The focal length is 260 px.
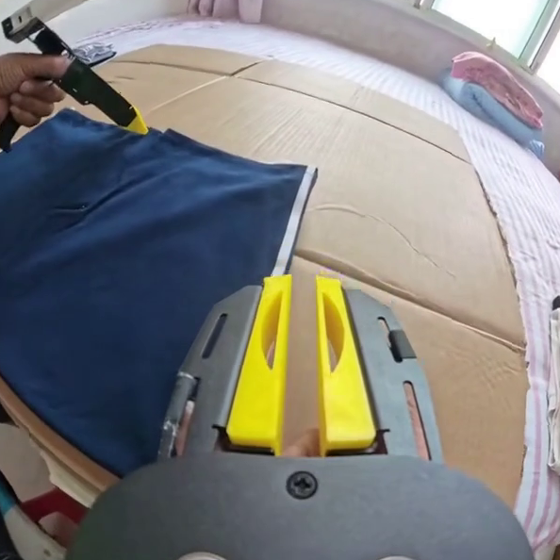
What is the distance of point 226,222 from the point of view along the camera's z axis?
0.35m

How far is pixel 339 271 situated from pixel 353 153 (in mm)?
366

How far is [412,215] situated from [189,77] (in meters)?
0.84

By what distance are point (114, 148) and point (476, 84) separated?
2276mm

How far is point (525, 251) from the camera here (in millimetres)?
535

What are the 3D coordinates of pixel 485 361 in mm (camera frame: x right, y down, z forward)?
(302, 121, 307)

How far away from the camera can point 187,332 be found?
269mm

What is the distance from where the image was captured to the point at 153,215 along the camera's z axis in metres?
0.34

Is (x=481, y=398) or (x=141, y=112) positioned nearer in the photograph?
(x=481, y=398)

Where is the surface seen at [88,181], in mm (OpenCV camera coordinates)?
(-321, -161, 359)

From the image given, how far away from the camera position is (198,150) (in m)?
0.42

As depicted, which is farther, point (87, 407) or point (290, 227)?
point (290, 227)

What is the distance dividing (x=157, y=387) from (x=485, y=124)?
225.4 cm

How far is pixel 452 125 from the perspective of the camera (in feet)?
3.34

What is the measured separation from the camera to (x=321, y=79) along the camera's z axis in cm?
89.0

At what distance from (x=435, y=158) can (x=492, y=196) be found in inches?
8.21

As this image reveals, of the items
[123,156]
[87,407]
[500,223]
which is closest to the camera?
[87,407]

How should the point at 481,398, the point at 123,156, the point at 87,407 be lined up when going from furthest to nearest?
the point at 123,156
the point at 481,398
the point at 87,407

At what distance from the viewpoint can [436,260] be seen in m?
0.40

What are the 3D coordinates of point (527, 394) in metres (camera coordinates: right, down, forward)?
(0.393, 0.185, 0.284)

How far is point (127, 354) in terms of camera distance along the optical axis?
0.820ft

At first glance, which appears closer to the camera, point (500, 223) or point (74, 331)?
point (74, 331)

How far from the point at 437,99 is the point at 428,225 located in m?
1.58
